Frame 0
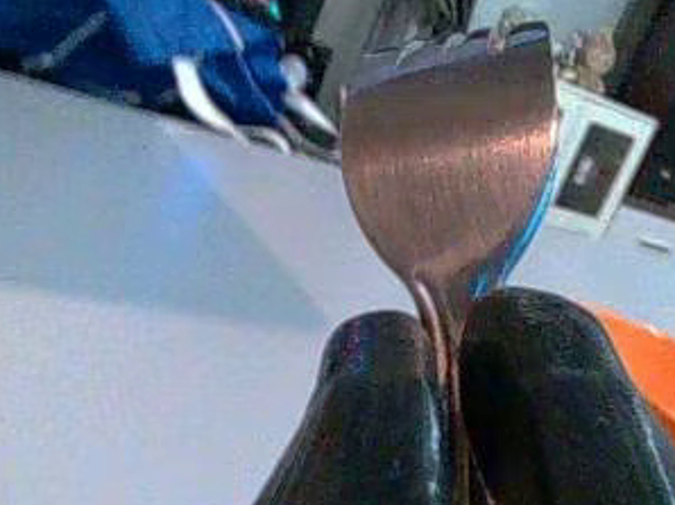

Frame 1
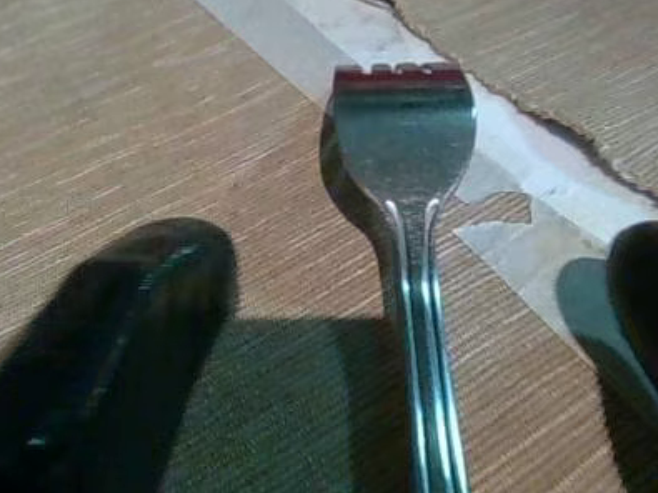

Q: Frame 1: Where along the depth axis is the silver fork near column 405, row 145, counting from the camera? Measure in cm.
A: 11.5 cm
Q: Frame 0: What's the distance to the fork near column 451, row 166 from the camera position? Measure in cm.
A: 12.0 cm
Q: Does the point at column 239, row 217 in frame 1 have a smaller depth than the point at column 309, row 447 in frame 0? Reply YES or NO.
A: NO
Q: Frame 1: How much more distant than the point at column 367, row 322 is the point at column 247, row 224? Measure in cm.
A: 2.0 cm
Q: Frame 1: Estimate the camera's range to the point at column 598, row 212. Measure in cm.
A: 12.7 cm
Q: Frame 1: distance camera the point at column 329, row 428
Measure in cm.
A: 10.3 cm
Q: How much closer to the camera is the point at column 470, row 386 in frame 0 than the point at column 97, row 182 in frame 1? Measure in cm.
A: 5.7 cm
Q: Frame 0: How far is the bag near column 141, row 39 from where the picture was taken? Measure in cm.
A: 92.7 cm
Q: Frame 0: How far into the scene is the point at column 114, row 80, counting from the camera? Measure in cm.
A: 93.5 cm
